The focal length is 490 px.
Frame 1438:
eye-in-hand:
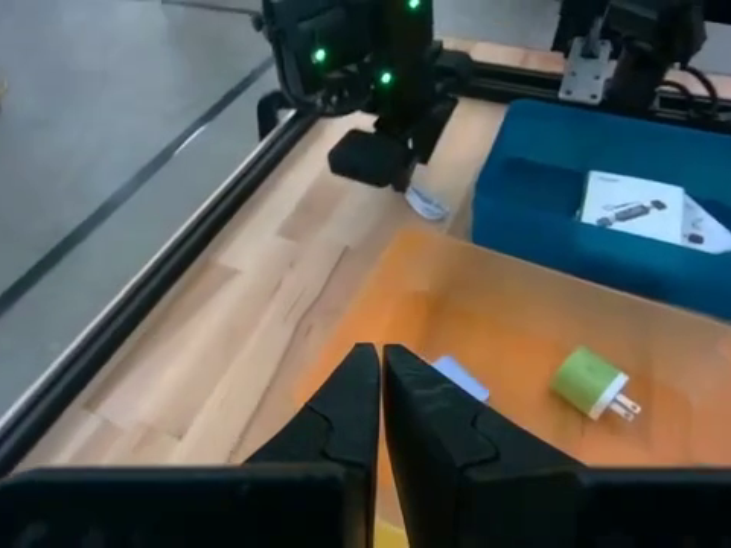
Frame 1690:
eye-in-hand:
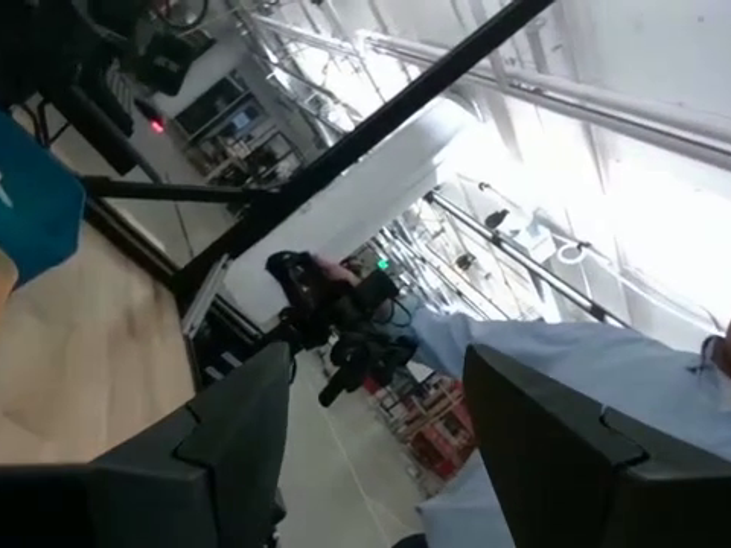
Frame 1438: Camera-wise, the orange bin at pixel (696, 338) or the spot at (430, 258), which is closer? The orange bin at pixel (696, 338)
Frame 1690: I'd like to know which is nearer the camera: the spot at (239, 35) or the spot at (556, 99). The spot at (556, 99)
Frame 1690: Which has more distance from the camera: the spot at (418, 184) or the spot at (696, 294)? The spot at (418, 184)
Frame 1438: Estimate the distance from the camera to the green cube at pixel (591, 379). 35.0 cm
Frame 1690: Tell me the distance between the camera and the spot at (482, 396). 9.6 cm
